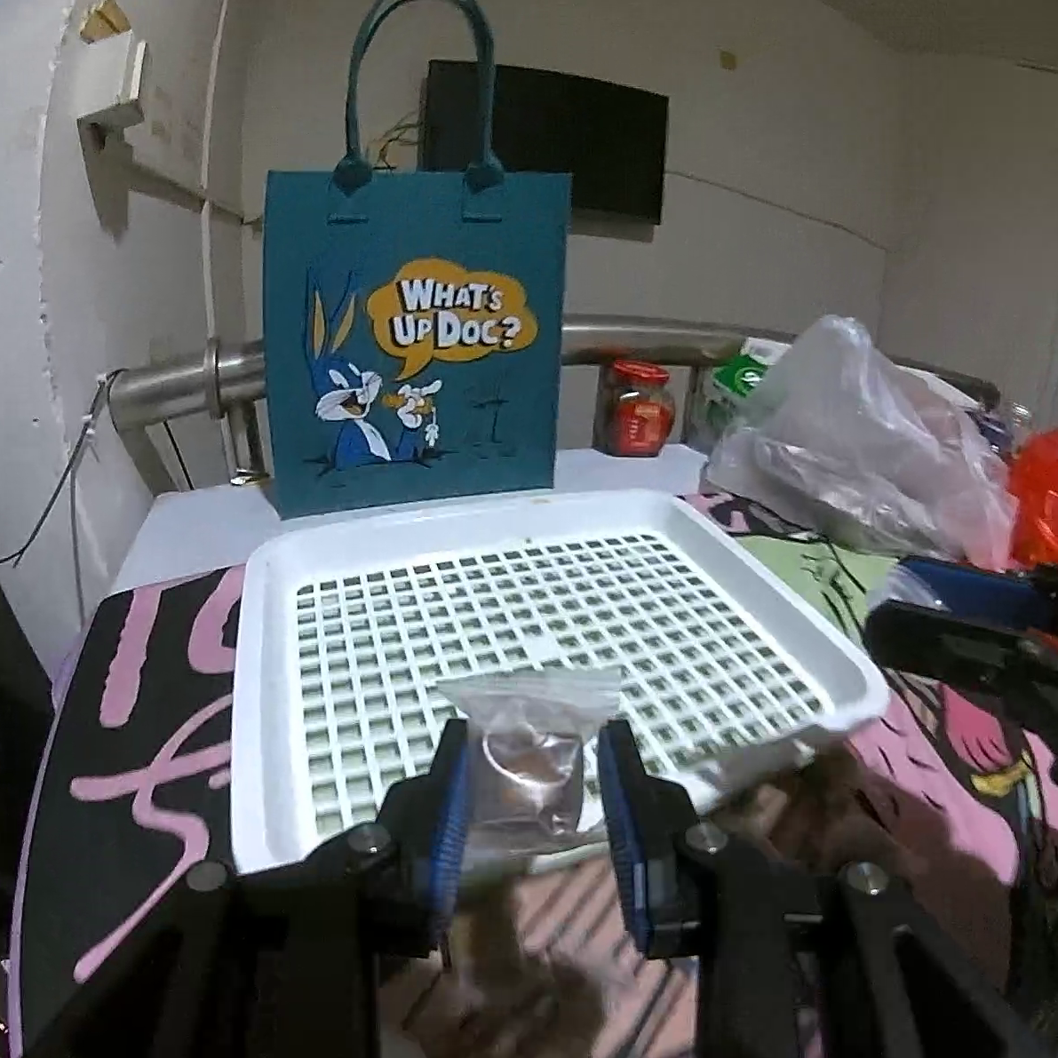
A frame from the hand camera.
Suppose a sheet of paper hides the photo's left half. Would most of the white slotted tray seen at (260,669) be hidden? Yes
Between the white slotted tray seen at (260,669) and the image centre, which has the smaller pixel x-coordinate, the centre or the object? The object
